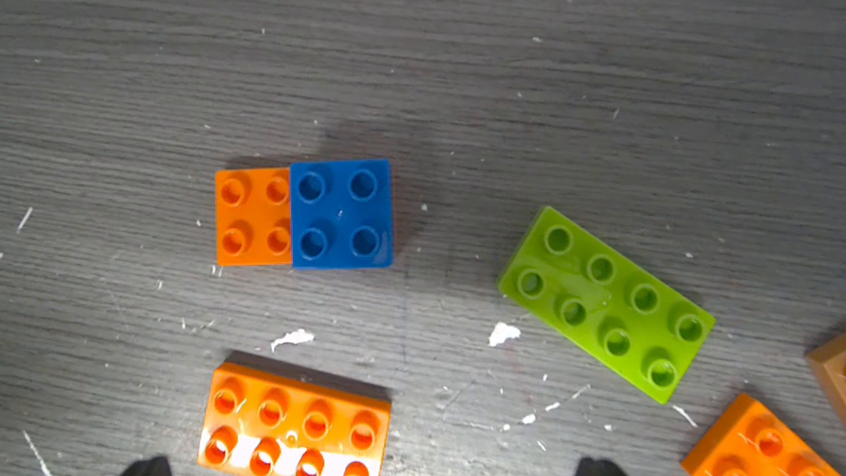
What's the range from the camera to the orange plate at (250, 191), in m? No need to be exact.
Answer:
around 0.19 m
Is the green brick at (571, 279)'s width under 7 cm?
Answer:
yes
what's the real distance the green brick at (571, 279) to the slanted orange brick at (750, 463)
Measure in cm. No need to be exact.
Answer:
around 8 cm
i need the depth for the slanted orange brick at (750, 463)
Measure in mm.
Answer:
around 171 mm
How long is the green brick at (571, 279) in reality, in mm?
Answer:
around 64 mm
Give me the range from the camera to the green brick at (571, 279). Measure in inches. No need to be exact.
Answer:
around 7 in
